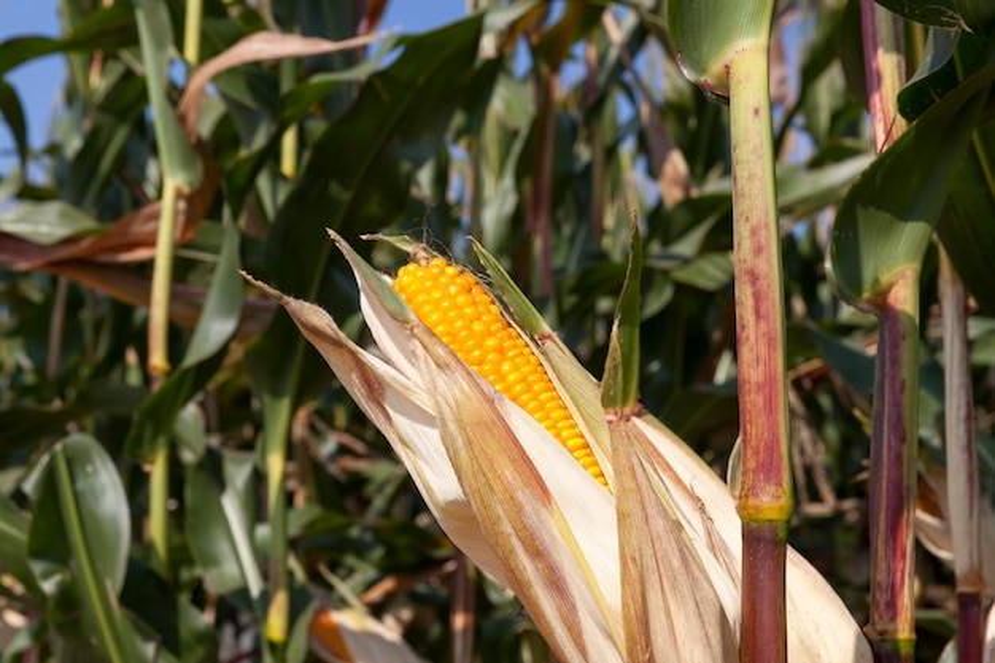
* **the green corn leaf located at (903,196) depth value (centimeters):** 80.8
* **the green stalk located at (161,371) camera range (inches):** 51.1
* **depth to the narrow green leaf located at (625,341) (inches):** 27.9
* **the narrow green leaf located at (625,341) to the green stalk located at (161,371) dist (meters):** 0.666
